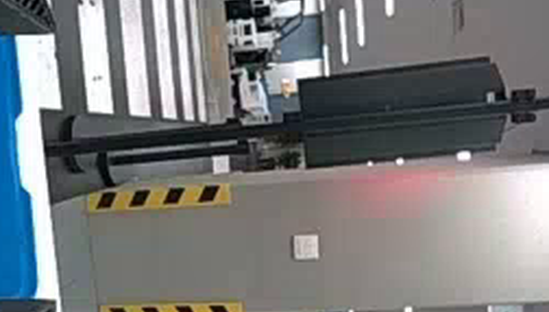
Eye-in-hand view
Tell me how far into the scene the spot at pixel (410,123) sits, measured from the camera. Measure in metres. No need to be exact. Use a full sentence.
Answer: Along the camera's viewing axis, the spot at pixel (410,123) is 1.7 m out.
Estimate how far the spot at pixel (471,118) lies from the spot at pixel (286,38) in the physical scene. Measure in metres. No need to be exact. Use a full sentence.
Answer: A string stretched from the spot at pixel (286,38) to the spot at pixel (471,118) would measure 10.3 m.
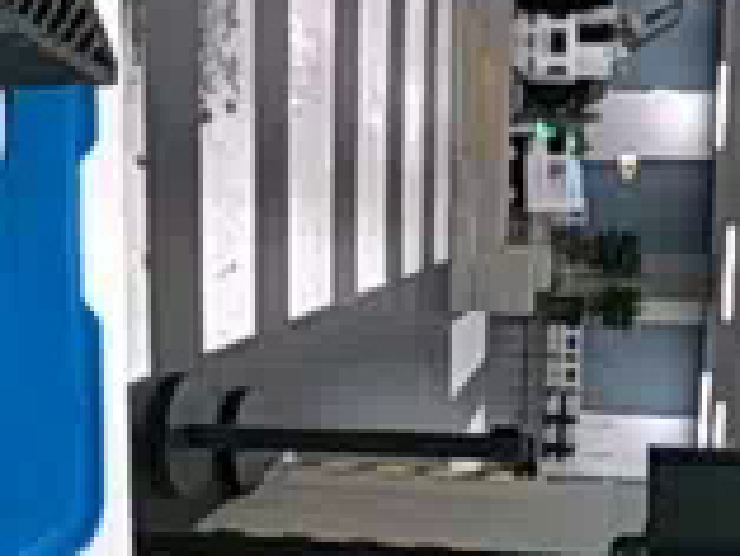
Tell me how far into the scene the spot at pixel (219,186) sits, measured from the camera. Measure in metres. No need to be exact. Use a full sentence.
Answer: Along the camera's viewing axis, the spot at pixel (219,186) is 2.9 m out.
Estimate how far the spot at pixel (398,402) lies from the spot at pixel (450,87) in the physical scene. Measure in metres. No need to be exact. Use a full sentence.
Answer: A string stretched from the spot at pixel (450,87) to the spot at pixel (398,402) would measure 2.2 m.
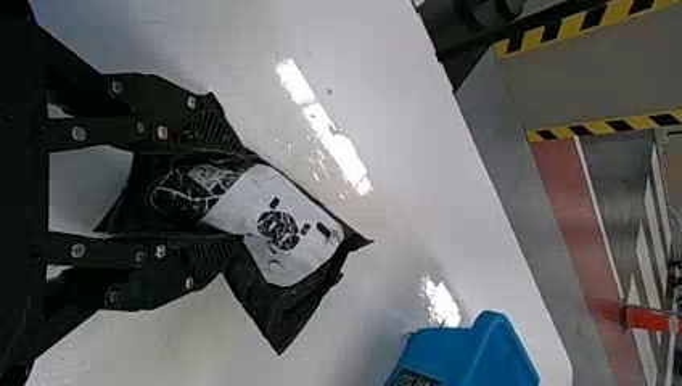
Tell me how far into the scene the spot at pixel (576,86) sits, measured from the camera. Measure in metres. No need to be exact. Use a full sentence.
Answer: Along the camera's viewing axis, the spot at pixel (576,86) is 2.0 m out.
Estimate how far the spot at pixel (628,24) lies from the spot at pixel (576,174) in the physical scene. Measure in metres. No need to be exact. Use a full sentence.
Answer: A string stretched from the spot at pixel (576,174) to the spot at pixel (628,24) would measure 1.2 m.
